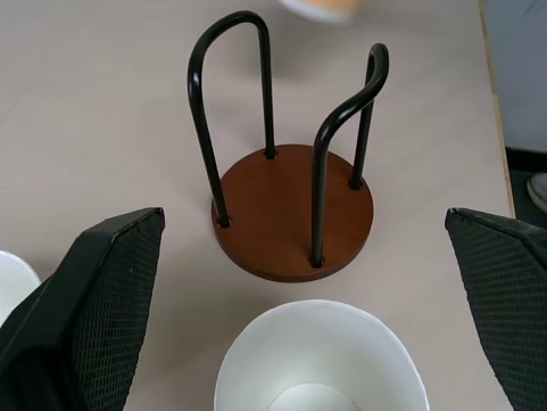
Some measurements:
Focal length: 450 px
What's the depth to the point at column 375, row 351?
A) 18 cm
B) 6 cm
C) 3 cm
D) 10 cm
A)
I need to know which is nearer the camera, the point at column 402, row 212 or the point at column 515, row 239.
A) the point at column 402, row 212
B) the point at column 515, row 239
B)
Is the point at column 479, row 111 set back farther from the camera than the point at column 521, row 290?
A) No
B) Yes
B)
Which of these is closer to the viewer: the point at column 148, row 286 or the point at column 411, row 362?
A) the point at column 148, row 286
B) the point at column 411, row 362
A)
